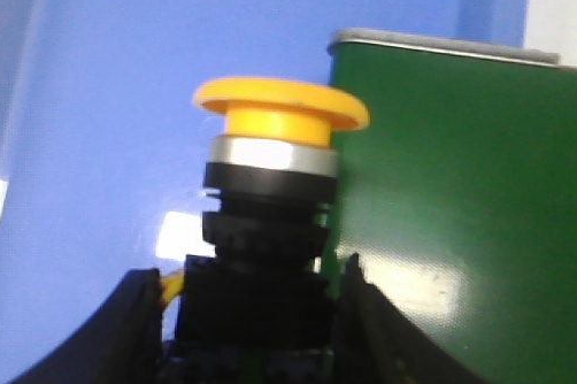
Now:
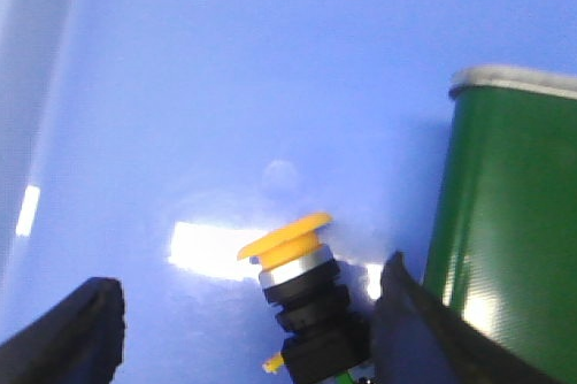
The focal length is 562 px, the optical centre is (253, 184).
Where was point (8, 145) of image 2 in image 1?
out of view
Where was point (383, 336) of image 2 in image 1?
on the gripper
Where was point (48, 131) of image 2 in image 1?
[14, 126]
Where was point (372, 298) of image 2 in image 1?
hidden
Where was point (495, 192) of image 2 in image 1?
hidden
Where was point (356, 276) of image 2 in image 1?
hidden
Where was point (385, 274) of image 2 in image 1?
on the gripper
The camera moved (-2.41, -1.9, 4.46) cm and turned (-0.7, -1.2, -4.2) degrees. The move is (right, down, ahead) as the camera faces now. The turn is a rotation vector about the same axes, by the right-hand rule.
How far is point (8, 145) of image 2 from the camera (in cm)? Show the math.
Same point in image 1: out of view, so can't triangulate
Depth: about 23.9 cm
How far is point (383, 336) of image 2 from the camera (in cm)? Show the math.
Same point in image 1: it moves with the camera, so can't triangulate
Depth: about 11.4 cm
